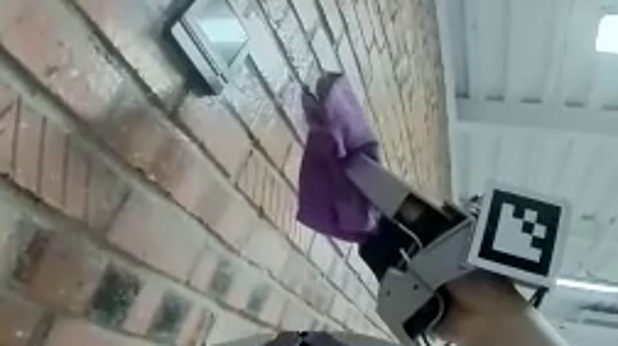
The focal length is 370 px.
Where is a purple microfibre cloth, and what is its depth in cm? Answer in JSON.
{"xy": [329, 209], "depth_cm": 32.8}
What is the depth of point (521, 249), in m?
0.225
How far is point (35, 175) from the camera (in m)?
0.231
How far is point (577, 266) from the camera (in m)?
3.041
